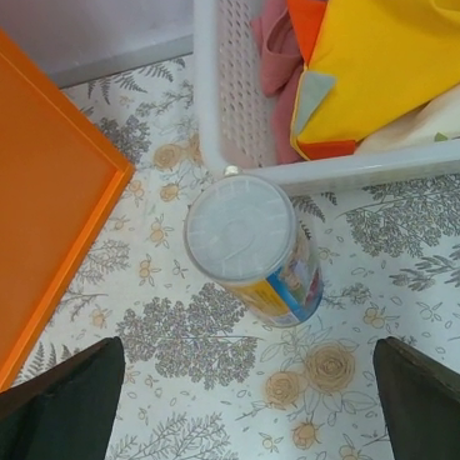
Only counting the approach direction, the translucent white lid is forward of the fingertip plane by 11.9 centimeters.
The remaining forward travel before the fingers are even with the white basket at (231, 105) is 26.6 centimeters.
With the gripper as reference, the white basket sits to the left.
